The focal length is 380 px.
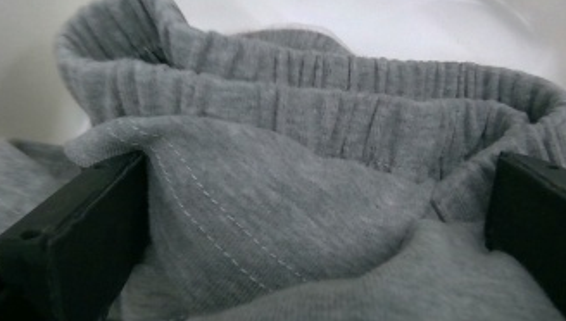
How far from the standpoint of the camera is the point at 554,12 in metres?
0.160

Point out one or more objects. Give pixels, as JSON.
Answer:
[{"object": "grey garment", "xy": [301, 195]}]

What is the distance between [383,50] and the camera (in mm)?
153

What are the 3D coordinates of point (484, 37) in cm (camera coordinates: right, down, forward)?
(8.6, -5.3, 15.6)

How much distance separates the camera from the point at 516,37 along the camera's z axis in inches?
6.16

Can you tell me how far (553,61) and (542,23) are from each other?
0.019 metres

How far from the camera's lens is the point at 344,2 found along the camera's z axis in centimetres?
15.8

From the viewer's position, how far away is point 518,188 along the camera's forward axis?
0.265 ft

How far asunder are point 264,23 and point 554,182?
119 millimetres

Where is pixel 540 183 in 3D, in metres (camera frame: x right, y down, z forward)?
(0.052, 0.005, 0.075)

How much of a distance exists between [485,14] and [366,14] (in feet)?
0.173

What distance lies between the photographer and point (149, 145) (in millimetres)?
90

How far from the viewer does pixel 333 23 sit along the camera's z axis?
15.5cm

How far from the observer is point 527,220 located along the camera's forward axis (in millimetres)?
78

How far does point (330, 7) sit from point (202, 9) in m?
0.054
